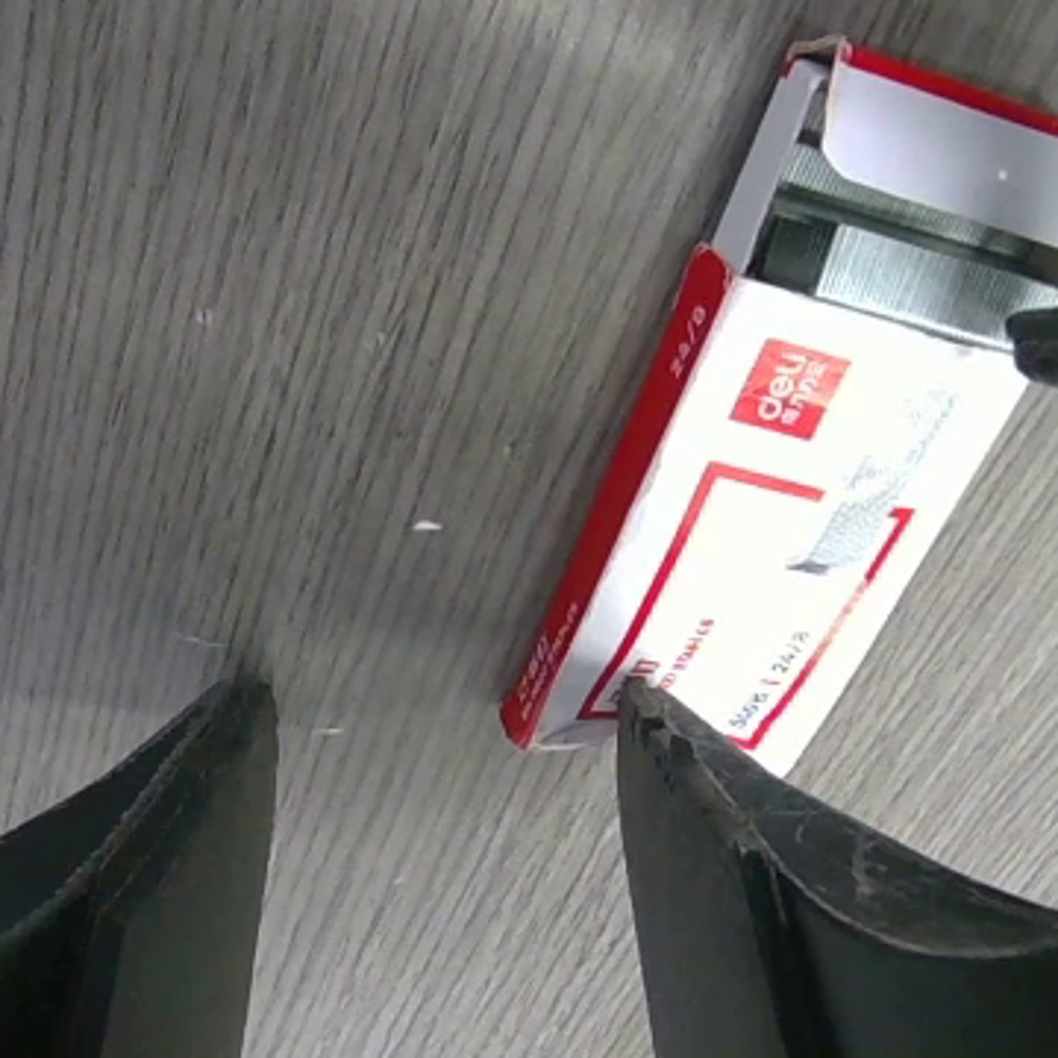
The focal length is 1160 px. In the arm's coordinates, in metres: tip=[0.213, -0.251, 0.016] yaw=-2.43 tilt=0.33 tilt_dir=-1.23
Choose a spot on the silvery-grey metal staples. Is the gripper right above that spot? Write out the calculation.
Silvery-grey metal staples: at (900, 280)
Going straight down, the gripper lands at: (436, 677)
Error right in the image ≈ 0.046 m
Error up in the image ≈ 0.058 m
Image right, in the arm's axes = (cos(yaw), sin(yaw)) = (cos(-2.43), sin(-2.43)) = (-0.757, -0.653)
Image up, in the arm's axes = (-sin(yaw), cos(yaw)) = (0.653, -0.757)
Move = error right · image right + error up · image up = 0.046 · (-0.757, -0.653) + 0.058 · (0.653, -0.757) = (0.003, -0.074) m
Goal = tip + move = (0.213, -0.251) + (0.003, -0.074) = (0.216, -0.325) m
Length of the move = √(0.003² + (-0.074)²) = 0.074 m
Lined up (within 0.02 m)? 0.074 ≥ 0.02, so no
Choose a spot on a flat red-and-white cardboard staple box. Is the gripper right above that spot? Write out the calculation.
Flat red-and-white cardboard staple box: at (789, 486)
Going straight down, the gripper lands at: (436, 677)
Error right in the image ≈ 0.039 m
Error up in the image ≈ 0.034 m
Image right, in the arm's axes = (cos(yaw), sin(yaw)) = (cos(-2.43), sin(-2.43)) = (-0.757, -0.653)
Image up, in the arm's axes = (-sin(yaw), cos(yaw)) = (0.653, -0.757)
Move = error right · image right + error up · image up = 0.039 · (-0.757, -0.653) + 0.034 · (0.653, -0.757) = (-0.007, -0.051) m
Goal = tip + move = (0.213, -0.251) + (-0.007, -0.051) = (0.206, -0.302) m
Length of the move = √((-0.007)² + (-0.051)²) = 0.051 m
Lined up (within 0.02 m)? 0.051 ≥ 0.02, so no
